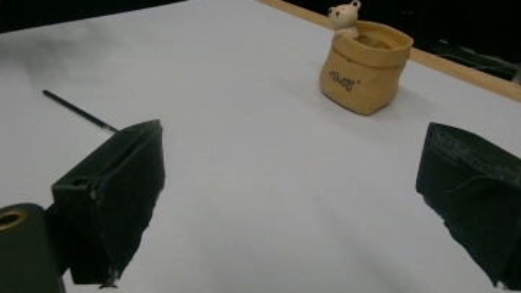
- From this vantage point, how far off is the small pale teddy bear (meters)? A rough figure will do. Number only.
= 0.30
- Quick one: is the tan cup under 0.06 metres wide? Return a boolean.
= False
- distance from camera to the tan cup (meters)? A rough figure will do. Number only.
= 0.30
